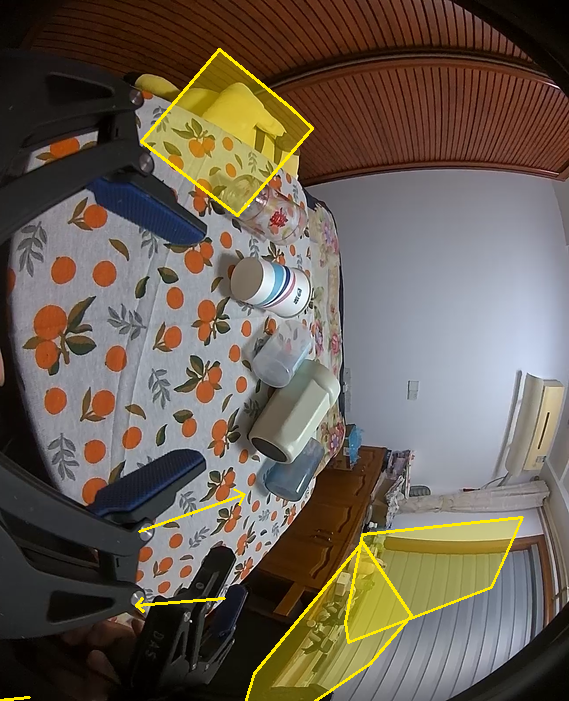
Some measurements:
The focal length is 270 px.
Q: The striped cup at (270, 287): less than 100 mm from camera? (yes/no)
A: No.
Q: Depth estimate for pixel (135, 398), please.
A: 202 mm.
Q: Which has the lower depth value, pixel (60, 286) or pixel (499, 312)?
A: Pixel (60, 286).
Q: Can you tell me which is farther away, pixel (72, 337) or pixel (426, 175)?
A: Pixel (426, 175).
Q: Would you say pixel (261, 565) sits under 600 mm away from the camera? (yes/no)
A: No.
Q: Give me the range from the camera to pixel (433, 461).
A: 2029 mm.
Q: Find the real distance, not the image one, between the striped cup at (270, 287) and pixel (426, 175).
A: 2252 mm.
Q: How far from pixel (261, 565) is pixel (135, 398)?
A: 1506 mm.
